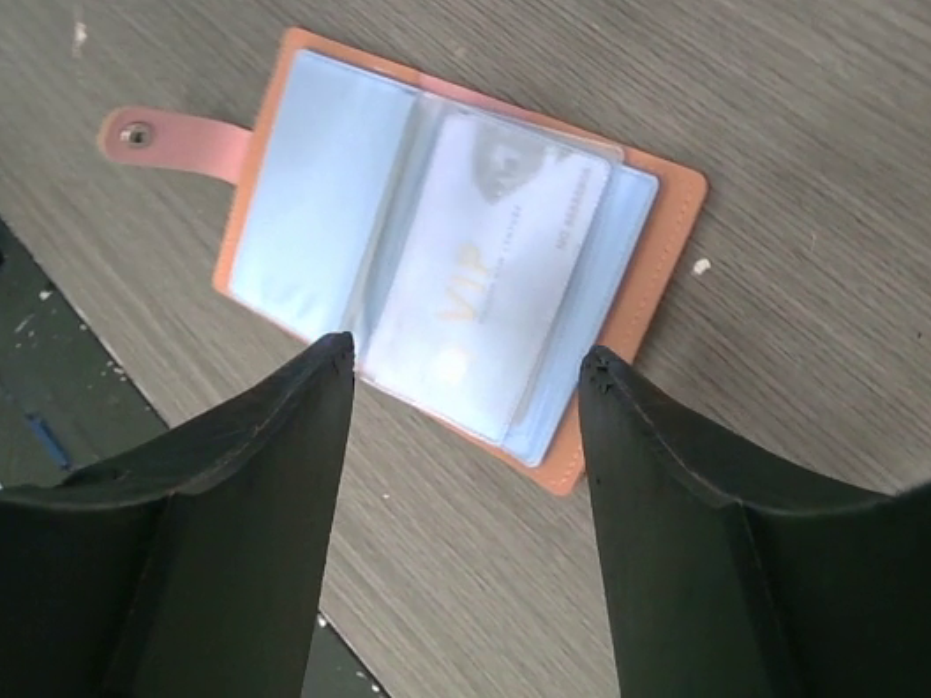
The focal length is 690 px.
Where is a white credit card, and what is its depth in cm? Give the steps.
Pixel: (510, 200)
Edges: (427, 411), (533, 130)
Apparent size = √((533 - 427)² + (411 - 130)²) = 300 px
Physical size ≈ 9.4 cm
Distance = focal length × physical size / apparent size = 690 × 9.4 / 300 = 21.6 cm
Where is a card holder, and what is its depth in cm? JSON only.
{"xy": [411, 214], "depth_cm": 22.3}
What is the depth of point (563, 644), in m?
0.220
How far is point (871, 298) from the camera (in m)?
0.178
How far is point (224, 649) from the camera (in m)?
0.076
